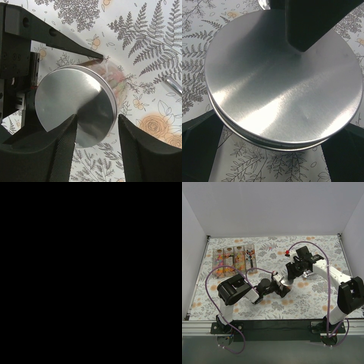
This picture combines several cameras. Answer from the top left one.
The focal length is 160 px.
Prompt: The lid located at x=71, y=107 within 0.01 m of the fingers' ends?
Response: No.

